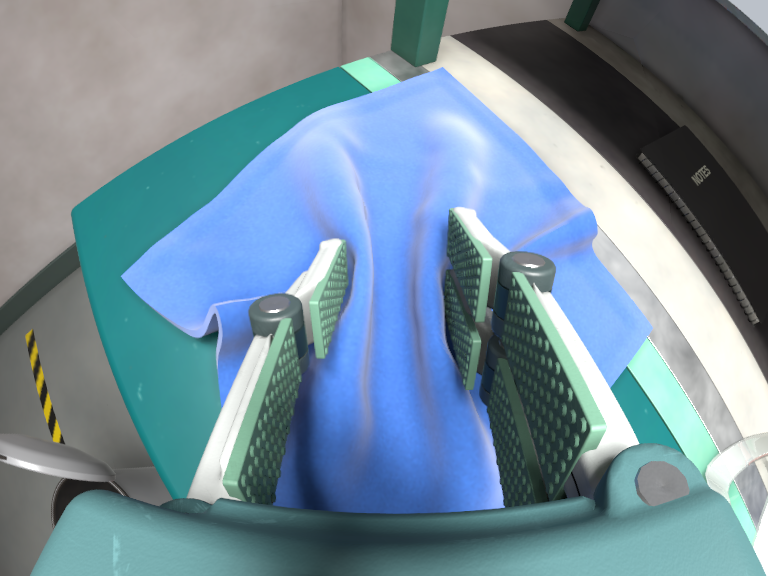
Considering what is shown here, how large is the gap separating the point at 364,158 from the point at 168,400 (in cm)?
19.9

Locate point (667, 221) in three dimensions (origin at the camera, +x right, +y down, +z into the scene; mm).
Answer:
(255, -60, 260)

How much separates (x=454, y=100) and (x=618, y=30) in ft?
1.274

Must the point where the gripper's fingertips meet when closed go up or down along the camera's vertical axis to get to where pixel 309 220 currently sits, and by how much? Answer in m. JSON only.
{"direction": "up", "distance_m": 0.038}

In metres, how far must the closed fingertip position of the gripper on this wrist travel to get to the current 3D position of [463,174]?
0.094

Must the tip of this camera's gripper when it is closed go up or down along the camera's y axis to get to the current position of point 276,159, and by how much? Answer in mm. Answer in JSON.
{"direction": "up", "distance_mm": 87}

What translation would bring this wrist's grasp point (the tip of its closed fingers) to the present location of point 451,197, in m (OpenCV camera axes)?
(0.034, -0.050, 0.036)

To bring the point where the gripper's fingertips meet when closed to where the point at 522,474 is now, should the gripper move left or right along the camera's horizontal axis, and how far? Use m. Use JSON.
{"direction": "right", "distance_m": 0.031}

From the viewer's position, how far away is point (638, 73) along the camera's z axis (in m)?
0.371

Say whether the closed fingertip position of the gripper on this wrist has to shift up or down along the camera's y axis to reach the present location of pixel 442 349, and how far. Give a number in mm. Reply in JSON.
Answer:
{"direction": "down", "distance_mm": 33}

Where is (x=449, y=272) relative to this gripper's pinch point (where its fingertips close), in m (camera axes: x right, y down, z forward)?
(0.029, -0.005, 0.018)

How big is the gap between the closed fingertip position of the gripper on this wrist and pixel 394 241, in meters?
0.053

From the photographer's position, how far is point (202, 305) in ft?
0.646

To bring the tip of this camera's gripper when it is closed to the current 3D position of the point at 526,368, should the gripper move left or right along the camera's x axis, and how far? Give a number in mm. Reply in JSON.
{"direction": "right", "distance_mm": 32}

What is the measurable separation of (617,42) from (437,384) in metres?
0.585

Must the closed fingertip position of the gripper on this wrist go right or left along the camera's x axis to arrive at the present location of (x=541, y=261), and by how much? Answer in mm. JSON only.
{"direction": "right", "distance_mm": 46}

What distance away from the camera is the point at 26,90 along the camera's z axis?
47.1 cm

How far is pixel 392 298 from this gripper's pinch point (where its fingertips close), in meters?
0.033

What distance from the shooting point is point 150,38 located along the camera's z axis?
2.040 ft

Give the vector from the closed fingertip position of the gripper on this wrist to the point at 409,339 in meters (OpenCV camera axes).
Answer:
(0.007, 0.031, 0.020)
